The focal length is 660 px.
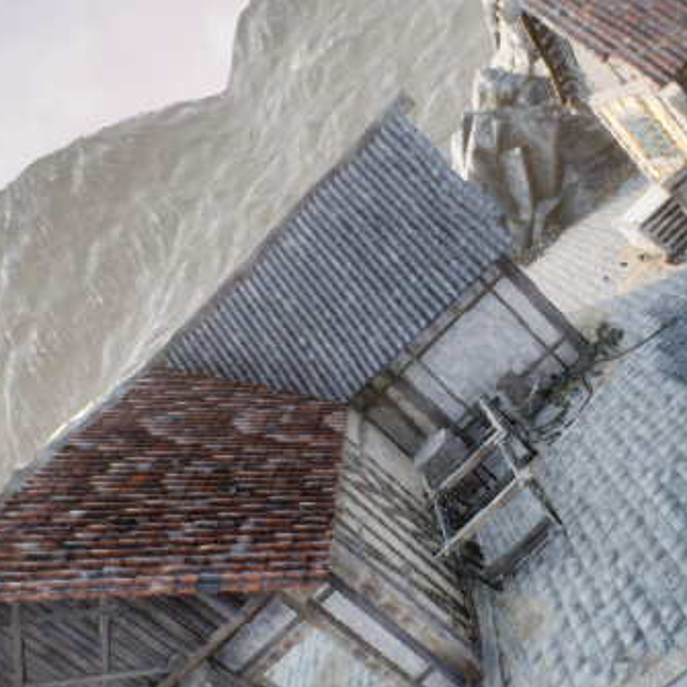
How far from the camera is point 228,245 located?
77.2 m

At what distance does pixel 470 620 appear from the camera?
9.22 m

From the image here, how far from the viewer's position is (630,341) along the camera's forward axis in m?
11.7

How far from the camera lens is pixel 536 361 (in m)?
12.6

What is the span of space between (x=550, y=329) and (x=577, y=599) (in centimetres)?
583

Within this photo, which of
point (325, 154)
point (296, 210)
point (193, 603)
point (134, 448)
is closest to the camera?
point (193, 603)

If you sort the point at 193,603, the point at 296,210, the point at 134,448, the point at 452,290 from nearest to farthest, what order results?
the point at 193,603 → the point at 134,448 → the point at 452,290 → the point at 296,210

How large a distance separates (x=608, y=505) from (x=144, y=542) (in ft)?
19.9

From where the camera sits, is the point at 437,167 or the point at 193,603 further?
the point at 437,167

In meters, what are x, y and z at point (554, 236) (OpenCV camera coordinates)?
(6.66, -3.32, 19.86)

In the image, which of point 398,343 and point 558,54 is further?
point 558,54

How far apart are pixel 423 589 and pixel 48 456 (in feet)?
19.0

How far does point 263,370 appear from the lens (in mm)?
13306

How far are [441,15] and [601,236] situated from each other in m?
69.5

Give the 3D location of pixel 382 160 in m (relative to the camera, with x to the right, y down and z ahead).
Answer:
(0.84, -3.57, 12.99)

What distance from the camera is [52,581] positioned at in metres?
7.28

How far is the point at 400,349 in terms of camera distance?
1182 cm

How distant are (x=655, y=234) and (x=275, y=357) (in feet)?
27.0

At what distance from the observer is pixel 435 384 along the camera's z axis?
42.2 feet

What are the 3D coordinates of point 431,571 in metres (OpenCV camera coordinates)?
(1.35, 3.39, 9.58)

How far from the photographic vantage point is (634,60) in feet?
37.7

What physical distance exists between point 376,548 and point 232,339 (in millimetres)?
6441

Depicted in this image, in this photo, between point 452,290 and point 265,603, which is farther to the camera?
point 452,290
